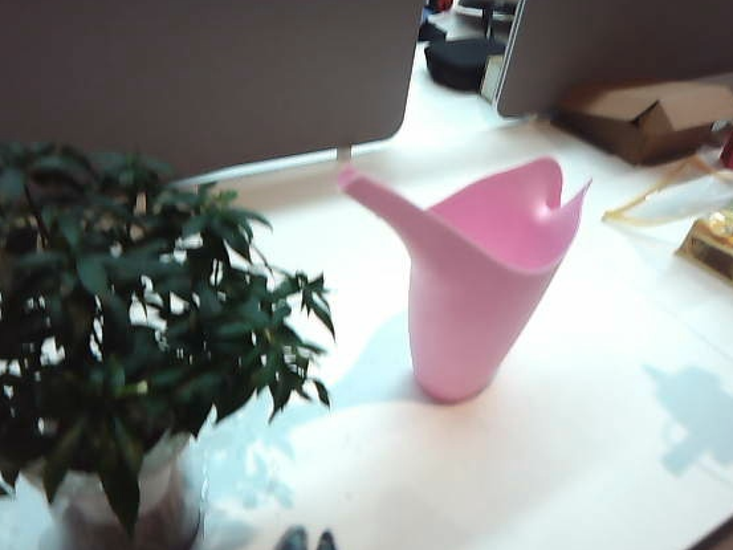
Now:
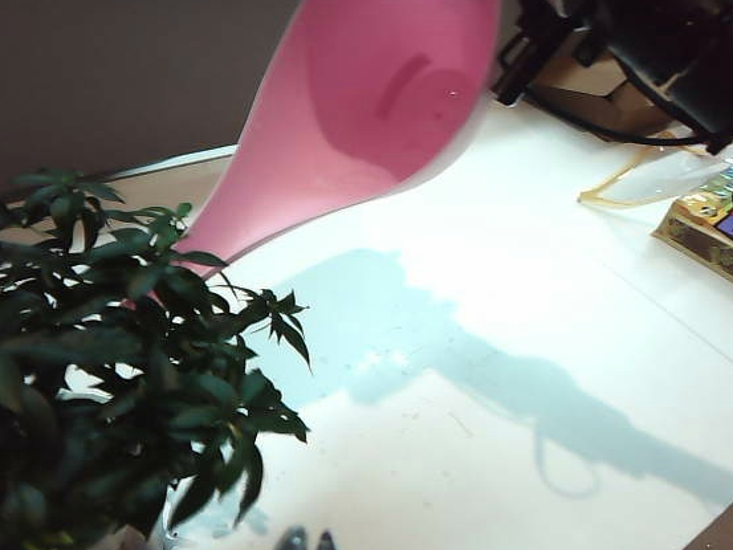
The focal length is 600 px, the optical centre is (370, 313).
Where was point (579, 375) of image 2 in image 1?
[597, 378]
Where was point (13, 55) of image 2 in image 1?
[85, 71]
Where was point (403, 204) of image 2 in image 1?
hidden
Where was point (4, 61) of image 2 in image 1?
[76, 77]
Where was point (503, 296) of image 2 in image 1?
hidden
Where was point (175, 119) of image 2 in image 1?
[224, 136]
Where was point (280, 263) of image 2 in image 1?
[314, 266]
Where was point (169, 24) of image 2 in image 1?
[222, 48]
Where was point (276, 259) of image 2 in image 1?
[310, 263]
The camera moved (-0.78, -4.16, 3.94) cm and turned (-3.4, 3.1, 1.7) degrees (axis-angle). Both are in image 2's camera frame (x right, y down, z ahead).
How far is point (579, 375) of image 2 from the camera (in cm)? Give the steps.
In image 1: (597, 378)
Lens distortion: small
Corrected for the turn = (597, 378) rotated by (3.4, -3.1, -1.7) degrees = (561, 335)
Shift in y = 335 − 375 = -40 px
Pixels from centre = 335 − 313 = 22 px
Depth = (focal length × move down − pixels from centre × move ahead) ÷ shift = (600 × (-4.16) − 22 × 3.94) ÷ (-40) = (-2496 − 86.68) ÷ (-40) = -2582.68 ÷ (-40) = 64.6 cm
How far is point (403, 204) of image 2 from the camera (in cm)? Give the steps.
In image 1: hidden, so can't triangulate
Estimated depth ≈ 82.3 cm
